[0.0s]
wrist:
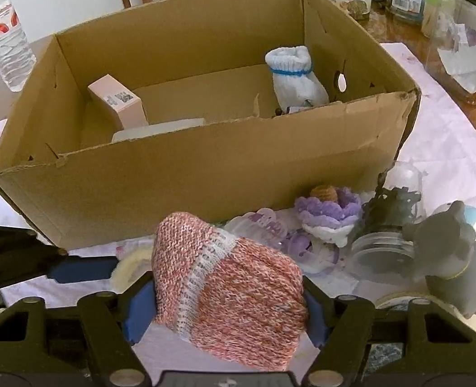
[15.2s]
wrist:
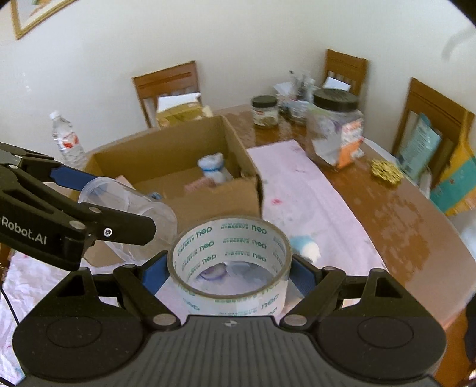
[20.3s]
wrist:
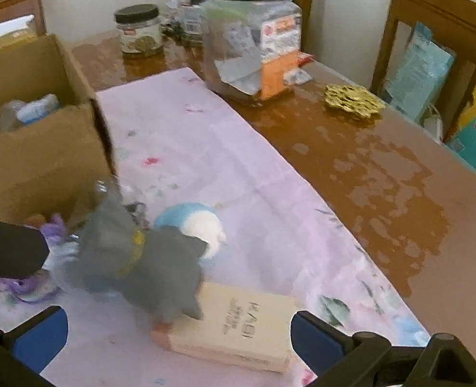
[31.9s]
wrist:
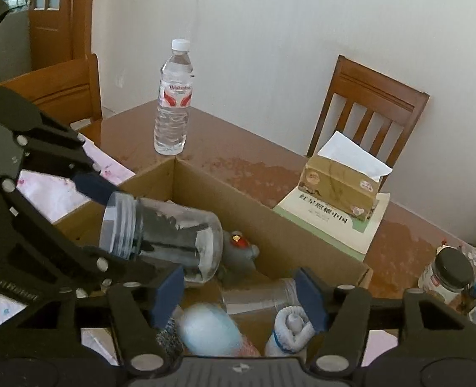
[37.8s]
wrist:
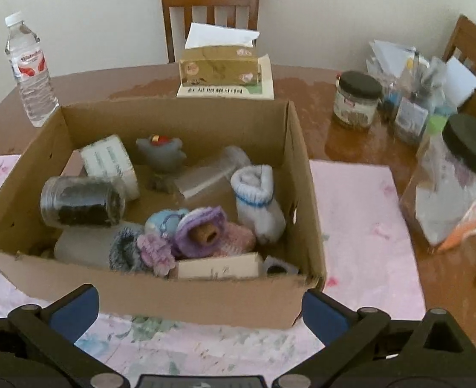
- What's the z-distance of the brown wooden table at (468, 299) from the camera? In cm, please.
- ~29.4 cm
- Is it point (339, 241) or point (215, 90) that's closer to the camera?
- point (339, 241)
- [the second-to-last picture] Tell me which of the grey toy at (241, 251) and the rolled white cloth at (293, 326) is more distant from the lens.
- the grey toy
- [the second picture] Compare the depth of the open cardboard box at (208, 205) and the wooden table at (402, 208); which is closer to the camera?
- the open cardboard box
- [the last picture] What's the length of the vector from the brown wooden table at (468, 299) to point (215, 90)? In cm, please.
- ~48.7 cm
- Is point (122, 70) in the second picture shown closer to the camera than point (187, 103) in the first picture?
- no
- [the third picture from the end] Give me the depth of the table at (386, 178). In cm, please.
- ~32.3 cm
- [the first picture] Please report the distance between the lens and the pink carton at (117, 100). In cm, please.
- ~31.3 cm
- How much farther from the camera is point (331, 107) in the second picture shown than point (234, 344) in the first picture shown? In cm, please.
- 20.4 cm
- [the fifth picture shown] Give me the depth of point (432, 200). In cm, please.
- ~32.2 cm
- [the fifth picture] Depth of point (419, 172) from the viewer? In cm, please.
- ~33.9 cm
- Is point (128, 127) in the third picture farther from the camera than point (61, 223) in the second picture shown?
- yes
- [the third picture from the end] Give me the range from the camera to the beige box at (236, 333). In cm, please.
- ~18.6 cm
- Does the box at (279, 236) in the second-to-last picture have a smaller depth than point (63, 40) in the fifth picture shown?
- yes
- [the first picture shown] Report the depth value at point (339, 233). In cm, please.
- ~21.9 cm
